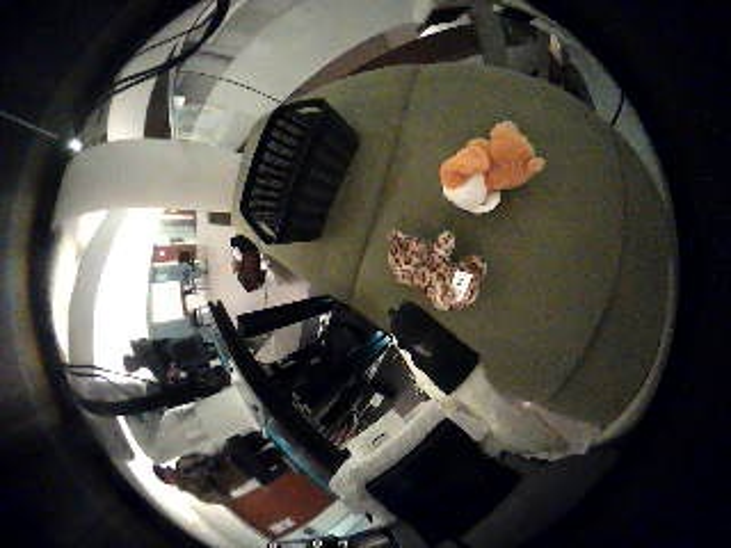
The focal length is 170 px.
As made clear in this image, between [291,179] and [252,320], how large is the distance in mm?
472

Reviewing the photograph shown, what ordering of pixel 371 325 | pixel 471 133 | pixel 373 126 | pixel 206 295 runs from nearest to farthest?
pixel 471 133, pixel 373 126, pixel 371 325, pixel 206 295

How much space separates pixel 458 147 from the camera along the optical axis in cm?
26.4

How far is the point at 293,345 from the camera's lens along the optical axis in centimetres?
151.4

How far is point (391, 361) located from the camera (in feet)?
1.689

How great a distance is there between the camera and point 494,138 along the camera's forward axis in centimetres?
16.3

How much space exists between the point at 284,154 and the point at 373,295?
594mm

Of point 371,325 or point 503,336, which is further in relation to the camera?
point 371,325

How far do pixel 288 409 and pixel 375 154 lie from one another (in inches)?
22.50

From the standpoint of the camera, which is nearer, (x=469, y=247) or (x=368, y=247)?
(x=469, y=247)

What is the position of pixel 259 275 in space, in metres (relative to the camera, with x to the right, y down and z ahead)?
(-0.874, 0.044, 1.319)

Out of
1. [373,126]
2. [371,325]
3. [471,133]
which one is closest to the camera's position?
[471,133]

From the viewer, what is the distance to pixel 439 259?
0.237 meters

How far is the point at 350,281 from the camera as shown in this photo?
0.444m

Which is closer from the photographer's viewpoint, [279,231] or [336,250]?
[279,231]

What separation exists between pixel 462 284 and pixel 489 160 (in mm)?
172

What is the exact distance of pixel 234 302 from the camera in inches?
97.74

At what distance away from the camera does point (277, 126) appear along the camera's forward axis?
0.405m

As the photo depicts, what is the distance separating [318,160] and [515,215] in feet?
1.296

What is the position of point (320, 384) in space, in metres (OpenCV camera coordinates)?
(-0.077, 0.210, 0.274)

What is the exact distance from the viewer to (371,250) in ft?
1.297

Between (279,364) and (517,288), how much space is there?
2.303ft

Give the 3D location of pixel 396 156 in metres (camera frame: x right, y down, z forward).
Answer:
(0.074, -0.253, 0.337)
